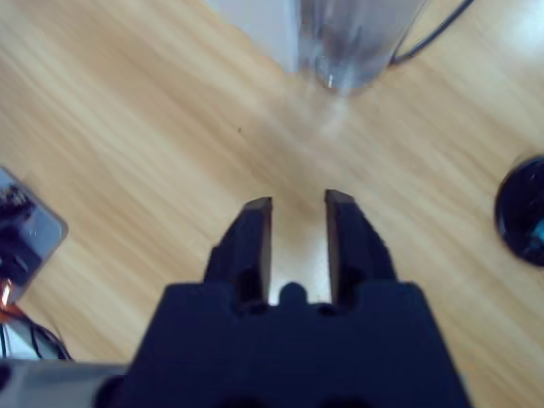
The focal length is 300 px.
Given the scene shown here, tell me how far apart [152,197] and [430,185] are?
285 millimetres

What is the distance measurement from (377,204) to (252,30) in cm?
20.3

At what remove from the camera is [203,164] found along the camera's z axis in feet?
1.024

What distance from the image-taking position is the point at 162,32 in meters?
0.315

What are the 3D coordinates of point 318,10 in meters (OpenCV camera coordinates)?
(0.029, -0.119, 0.184)

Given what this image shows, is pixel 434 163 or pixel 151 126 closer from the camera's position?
pixel 434 163

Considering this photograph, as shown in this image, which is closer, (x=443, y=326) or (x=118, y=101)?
(x=443, y=326)

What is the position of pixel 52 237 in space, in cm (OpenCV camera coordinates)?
(-23.0, 3.6, 32.4)

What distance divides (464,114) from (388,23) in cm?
16.2

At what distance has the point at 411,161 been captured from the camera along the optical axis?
289mm

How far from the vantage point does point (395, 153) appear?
0.290 metres

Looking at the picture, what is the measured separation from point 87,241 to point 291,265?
219mm

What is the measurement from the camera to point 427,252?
287mm

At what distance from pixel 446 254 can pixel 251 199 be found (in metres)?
0.205

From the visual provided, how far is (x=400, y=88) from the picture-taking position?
0.947 ft

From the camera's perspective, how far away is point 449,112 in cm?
28.3

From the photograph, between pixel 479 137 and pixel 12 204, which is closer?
pixel 479 137

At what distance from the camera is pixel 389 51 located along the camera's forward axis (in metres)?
0.222

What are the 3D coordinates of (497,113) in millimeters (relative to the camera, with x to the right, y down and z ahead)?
(221, -89, 278)

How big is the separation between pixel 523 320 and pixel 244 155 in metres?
0.330

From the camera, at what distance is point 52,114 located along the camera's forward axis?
330 millimetres
